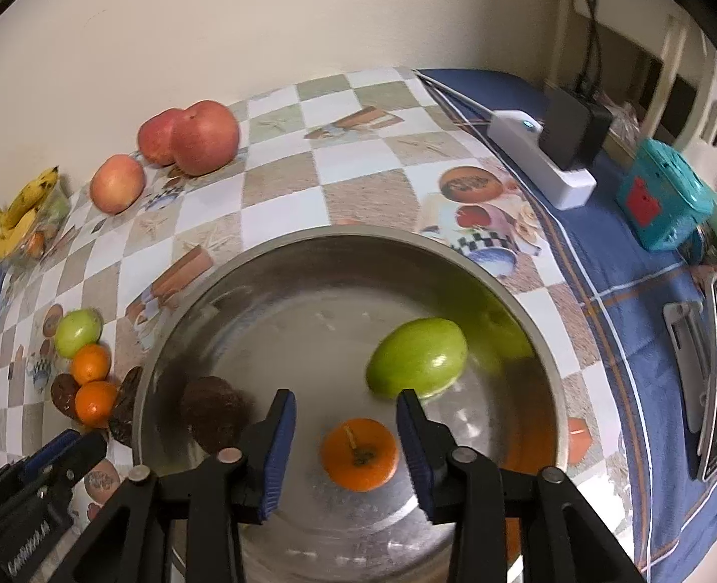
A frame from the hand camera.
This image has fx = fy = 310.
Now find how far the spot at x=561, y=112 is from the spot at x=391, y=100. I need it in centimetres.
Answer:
20.0 centimeters
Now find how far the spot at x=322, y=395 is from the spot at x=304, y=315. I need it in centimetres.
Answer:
5.1 centimeters
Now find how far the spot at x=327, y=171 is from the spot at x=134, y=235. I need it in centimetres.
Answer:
20.1 centimeters
